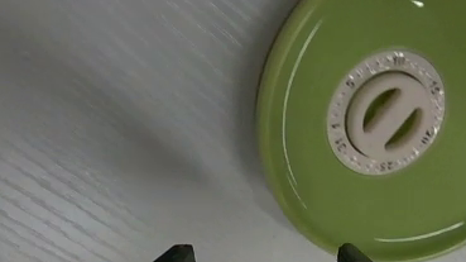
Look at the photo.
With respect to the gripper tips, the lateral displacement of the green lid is 5.2 cm to the right.
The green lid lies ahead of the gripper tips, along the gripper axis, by 5.2 cm.
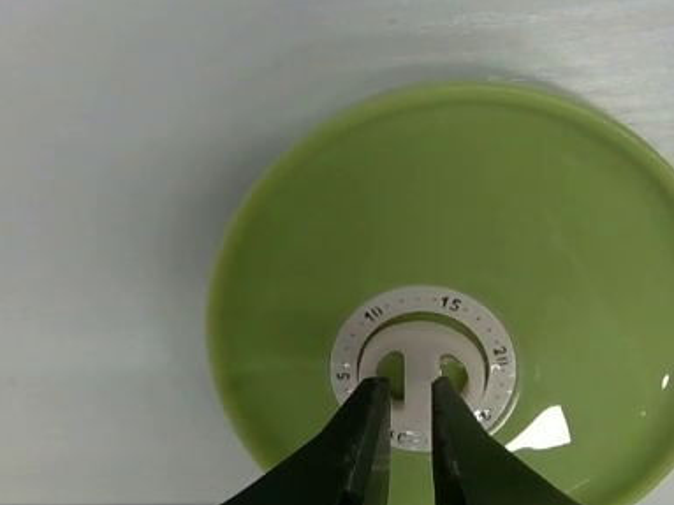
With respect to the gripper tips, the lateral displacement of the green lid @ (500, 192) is 1.9 cm to the right.
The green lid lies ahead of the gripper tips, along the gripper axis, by 2.5 cm.
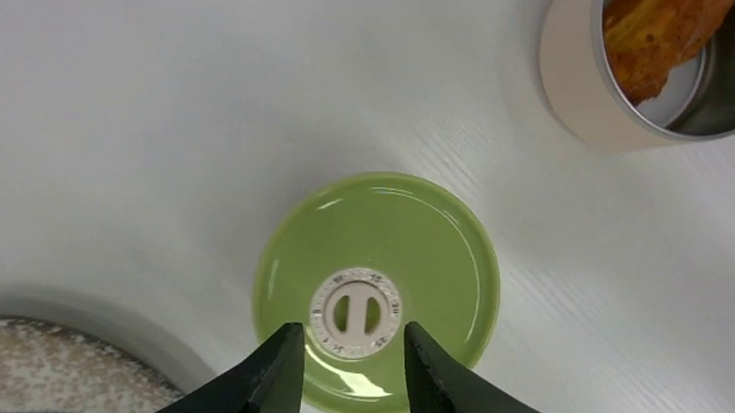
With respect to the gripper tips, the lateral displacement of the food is 15.3 cm to the right.
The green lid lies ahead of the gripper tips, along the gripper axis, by 6.6 cm.
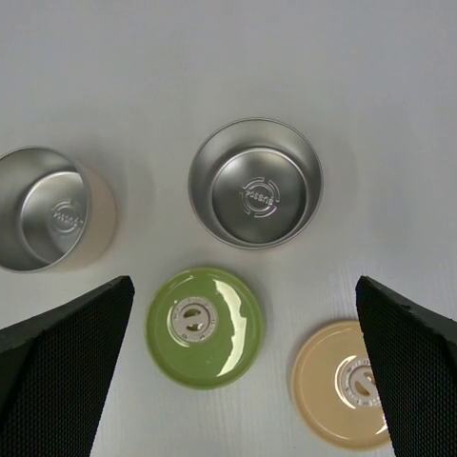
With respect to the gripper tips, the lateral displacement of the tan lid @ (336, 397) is 8.3 cm to the right.
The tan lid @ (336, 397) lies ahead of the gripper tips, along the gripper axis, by 2.2 cm.
